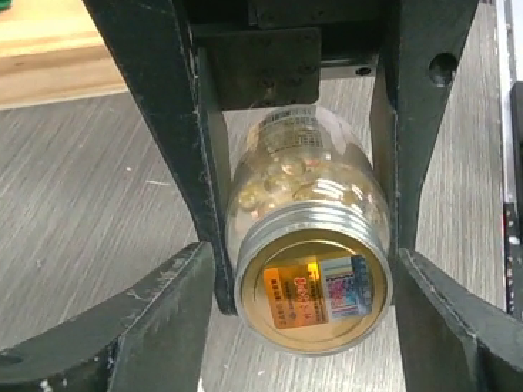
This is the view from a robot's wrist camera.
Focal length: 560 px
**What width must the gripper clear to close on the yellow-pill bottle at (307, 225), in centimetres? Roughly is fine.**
about 5 centimetres

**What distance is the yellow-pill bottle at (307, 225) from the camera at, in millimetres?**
about 135 millimetres

